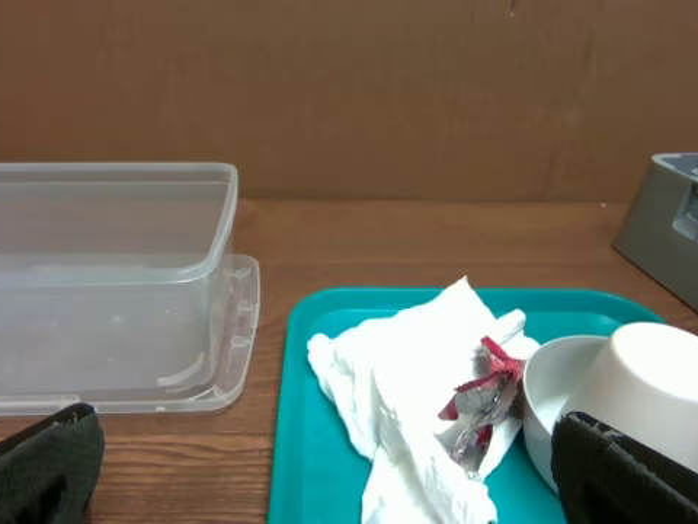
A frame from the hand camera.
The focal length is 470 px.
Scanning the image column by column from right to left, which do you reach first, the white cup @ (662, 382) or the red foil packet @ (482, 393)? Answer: the white cup
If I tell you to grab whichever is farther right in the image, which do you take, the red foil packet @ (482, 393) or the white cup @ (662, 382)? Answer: the white cup
